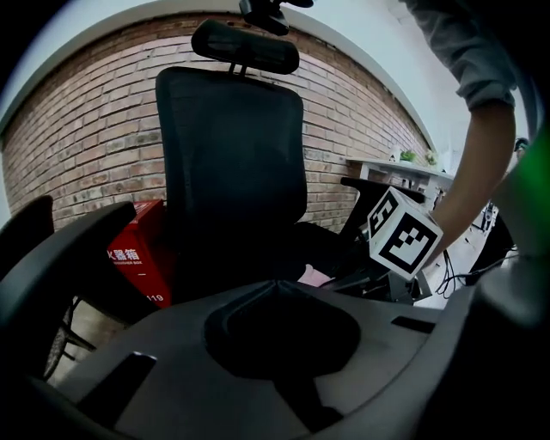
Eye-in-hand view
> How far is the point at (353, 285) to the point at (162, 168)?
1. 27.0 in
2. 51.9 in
1. 27.0 in
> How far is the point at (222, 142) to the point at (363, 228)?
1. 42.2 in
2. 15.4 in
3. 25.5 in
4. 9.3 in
2. 15.4 in
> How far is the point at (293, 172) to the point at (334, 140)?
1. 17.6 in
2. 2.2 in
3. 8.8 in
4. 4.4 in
1. 17.6 in
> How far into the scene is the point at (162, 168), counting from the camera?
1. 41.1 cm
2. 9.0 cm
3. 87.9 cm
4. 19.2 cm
1. 41.1 cm
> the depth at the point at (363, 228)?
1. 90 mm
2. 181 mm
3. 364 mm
2. 181 mm
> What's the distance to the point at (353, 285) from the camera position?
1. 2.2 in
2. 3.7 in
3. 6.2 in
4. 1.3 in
3. 6.2 in
